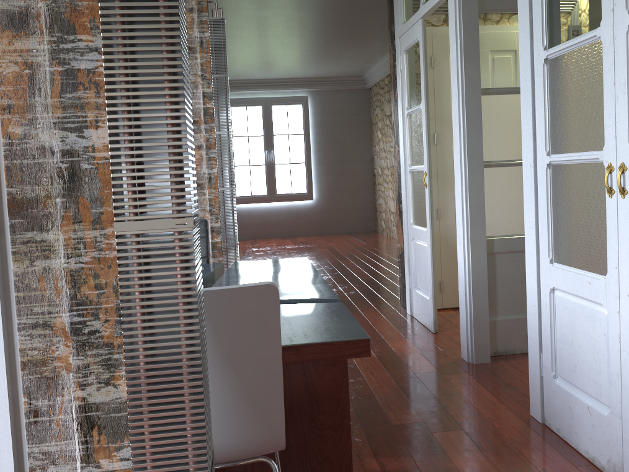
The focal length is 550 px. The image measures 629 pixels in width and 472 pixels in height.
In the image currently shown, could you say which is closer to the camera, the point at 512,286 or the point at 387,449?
the point at 387,449

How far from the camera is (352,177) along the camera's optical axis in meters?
10.7

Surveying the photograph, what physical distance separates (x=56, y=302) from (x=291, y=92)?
32.6ft

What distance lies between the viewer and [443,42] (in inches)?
170

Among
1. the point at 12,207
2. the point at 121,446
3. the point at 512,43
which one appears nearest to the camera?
the point at 12,207

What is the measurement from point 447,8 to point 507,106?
4.92ft

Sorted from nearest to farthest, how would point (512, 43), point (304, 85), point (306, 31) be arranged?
point (512, 43) < point (306, 31) < point (304, 85)

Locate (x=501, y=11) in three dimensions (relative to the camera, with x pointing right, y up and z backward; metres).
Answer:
(1.11, 1.33, -3.18)

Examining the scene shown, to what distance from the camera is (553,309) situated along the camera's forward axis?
7.69 feet

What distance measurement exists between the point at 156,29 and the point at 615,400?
196 cm

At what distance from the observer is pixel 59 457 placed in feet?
2.78

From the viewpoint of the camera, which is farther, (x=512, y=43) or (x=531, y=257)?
(x=512, y=43)

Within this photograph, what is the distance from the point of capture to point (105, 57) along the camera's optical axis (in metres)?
0.77

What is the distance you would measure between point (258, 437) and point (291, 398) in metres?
0.79

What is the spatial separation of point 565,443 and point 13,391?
2167 mm

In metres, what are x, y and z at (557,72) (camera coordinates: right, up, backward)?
(0.97, 0.65, -2.16)

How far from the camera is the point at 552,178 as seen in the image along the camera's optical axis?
2.27 m

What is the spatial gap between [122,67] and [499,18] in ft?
9.71

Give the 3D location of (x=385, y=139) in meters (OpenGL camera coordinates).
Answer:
(1.25, 1.71, -9.61)

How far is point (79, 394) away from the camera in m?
0.84

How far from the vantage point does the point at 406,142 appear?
4204mm

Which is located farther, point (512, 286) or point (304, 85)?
point (304, 85)

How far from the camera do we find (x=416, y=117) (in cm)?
397
